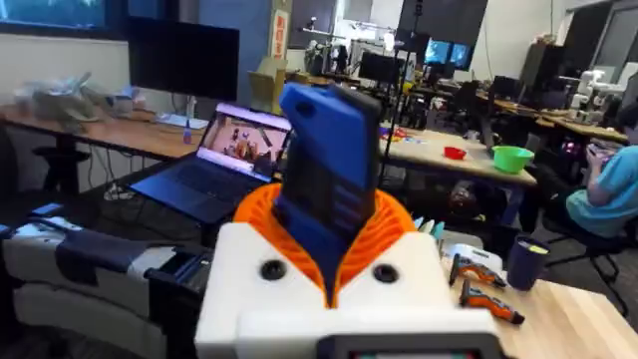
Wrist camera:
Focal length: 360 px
From the viewpoint of this photo, the spot at pixel <40, 38> is 198 cm away.
The spot at pixel <521, 337> is at a depth of 67 cm.
Comparing how far the spot at pixel <141, 47> and the spot at pixel <90, 185> are from the camera, the farther is the spot at pixel <90, 185>.
The spot at pixel <172, 147> lies at roughly 162 cm from the camera.
Looking at the spot at pixel <617, 27> and the spot at pixel <59, 46>, what sits nearer the lens is the spot at pixel <59, 46>.
The 3D distance between the spot at pixel <521, 337> and the spot at pixel <172, 147> comes to 147 cm.
